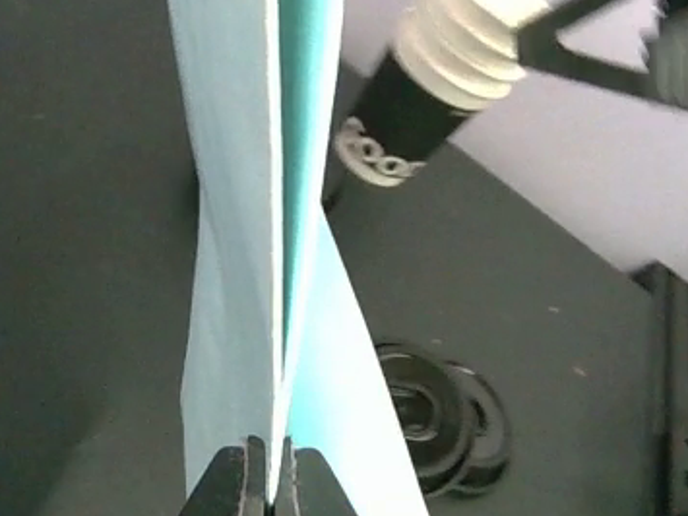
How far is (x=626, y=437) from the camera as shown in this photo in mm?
549

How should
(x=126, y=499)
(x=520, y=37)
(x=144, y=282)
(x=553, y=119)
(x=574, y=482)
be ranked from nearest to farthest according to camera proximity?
(x=520, y=37)
(x=126, y=499)
(x=144, y=282)
(x=574, y=482)
(x=553, y=119)

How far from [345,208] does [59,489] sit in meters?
0.288

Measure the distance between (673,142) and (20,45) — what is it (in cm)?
53.4

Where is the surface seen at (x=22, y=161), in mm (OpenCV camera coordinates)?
(-179, -53, 405)

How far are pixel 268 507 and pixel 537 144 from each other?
67.5 cm

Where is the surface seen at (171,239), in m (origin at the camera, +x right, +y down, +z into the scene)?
(-0.099, -0.011, 0.429)

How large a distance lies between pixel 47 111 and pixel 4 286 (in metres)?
0.133

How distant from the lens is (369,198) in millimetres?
558

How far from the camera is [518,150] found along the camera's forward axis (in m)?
0.723

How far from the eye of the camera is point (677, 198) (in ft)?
2.311

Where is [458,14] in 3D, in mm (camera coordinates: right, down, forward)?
(70, -151, 475)

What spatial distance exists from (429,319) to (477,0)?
203mm

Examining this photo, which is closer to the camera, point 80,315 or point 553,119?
point 80,315

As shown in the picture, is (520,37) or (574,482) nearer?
(520,37)

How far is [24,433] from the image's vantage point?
12.45 inches

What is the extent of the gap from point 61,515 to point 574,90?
54.9cm

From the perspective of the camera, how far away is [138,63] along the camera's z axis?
51.3 centimetres

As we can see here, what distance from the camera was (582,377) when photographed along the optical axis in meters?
0.566

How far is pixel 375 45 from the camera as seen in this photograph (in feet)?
2.330

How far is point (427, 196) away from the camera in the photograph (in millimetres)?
602

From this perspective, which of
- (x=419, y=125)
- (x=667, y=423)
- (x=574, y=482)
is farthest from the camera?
(x=667, y=423)

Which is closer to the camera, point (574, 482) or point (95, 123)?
point (95, 123)
